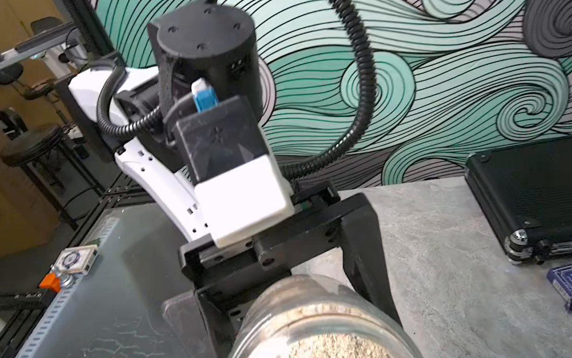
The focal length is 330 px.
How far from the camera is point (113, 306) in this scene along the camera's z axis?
64.5 centimetres

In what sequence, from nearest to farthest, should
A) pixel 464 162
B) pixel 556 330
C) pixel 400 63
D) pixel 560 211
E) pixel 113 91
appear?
pixel 113 91, pixel 556 330, pixel 560 211, pixel 400 63, pixel 464 162

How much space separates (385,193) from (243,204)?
64.0cm

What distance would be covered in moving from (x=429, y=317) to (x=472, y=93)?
0.383m

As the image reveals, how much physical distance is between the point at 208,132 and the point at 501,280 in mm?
550

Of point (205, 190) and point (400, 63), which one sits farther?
point (400, 63)

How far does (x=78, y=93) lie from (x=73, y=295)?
0.488m

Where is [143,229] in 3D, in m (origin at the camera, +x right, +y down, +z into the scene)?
(-0.346, 0.116, 0.805)

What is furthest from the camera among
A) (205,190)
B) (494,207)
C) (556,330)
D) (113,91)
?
(494,207)

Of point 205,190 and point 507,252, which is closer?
point 205,190

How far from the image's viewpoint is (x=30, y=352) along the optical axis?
60.6 cm

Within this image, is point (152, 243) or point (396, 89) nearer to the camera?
point (396, 89)

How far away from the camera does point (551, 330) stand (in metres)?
0.441

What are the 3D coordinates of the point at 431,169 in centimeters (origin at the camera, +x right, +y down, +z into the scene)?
(31.4, -1.7, 72.7)

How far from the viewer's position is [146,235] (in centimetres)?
78.5

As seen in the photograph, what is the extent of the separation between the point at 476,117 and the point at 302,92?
33.3cm

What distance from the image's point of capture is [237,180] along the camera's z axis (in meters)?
0.119

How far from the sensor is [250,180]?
4.67 inches

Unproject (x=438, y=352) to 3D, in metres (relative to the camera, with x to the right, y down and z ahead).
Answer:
(0.210, 0.225, 0.455)

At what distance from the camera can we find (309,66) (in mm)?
632

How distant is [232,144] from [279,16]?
0.528 meters

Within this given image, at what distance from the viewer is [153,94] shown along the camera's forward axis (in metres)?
0.279

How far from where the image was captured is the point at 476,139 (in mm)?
675
